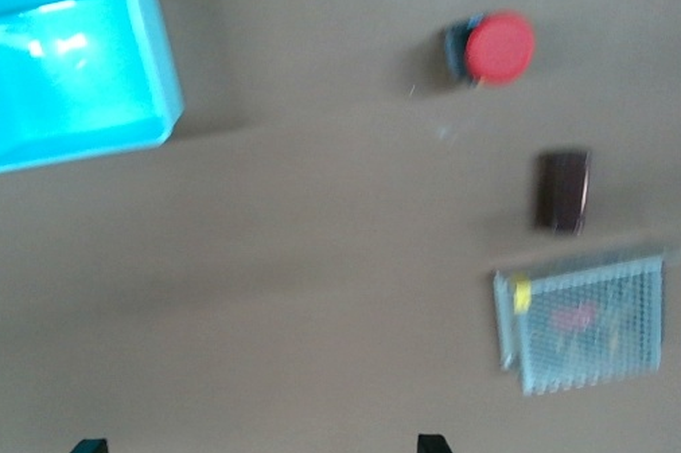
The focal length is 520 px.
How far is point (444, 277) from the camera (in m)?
0.438
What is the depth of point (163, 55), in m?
0.352
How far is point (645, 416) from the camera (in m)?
0.487
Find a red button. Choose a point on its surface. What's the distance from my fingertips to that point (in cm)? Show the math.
Where the fingertips would meet: at (266, 448), depth: about 16.4 cm
Red button: at (499, 50), depth: about 30.1 cm
Ahead = object depth - fingertip depth = 30.1 - 16.4 = 13.7 cm
Right of the fingertips: about 12.7 cm
Down from the fingertips: about -17.9 cm
Distance = sqrt(ahead^2 + right^2 + down^2) = sqrt(13.7^2 + 12.7^2 + (-17.9)^2) = 25.9 cm
